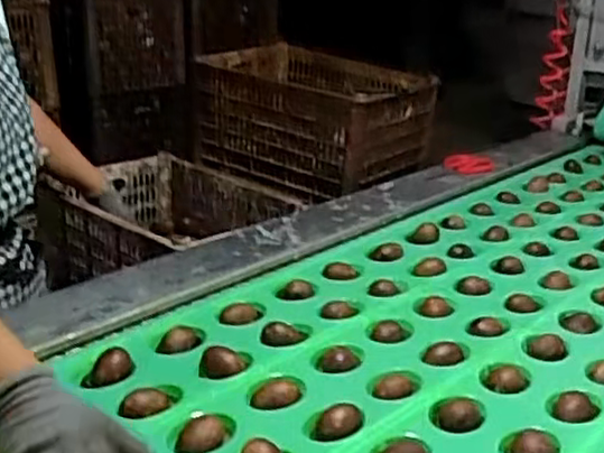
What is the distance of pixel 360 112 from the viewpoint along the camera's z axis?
4.750 feet

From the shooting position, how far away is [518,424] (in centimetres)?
76.7

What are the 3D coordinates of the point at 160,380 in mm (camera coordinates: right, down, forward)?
(-147, 161, 820)

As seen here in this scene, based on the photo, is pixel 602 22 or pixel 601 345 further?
pixel 602 22

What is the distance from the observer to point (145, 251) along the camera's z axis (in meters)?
1.26

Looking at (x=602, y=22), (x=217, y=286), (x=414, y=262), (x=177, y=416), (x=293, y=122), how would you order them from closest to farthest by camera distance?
1. (x=177, y=416)
2. (x=217, y=286)
3. (x=414, y=262)
4. (x=293, y=122)
5. (x=602, y=22)

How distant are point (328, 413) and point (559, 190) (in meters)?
0.94

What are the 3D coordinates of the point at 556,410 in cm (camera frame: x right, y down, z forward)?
(26.6, 19.3, 79.9)

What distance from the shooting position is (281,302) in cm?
100.8

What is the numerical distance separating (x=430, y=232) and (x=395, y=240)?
78 millimetres

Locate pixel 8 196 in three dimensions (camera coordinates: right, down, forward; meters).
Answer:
(-0.352, -0.036, 0.951)

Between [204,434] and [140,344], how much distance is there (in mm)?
184

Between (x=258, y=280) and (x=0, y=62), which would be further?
(x=258, y=280)

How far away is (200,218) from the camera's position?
158.3cm

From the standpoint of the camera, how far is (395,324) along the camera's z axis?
3.143 ft

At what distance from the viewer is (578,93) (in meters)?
1.97

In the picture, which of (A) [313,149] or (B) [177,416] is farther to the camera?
(A) [313,149]

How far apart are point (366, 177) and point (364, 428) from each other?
0.89 meters

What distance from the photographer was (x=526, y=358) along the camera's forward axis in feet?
2.90

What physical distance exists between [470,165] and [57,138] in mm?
796

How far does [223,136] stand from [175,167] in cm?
14.3

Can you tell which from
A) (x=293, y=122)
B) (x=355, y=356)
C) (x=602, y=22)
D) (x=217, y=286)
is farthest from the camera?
(x=602, y=22)

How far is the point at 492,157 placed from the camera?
163.0cm
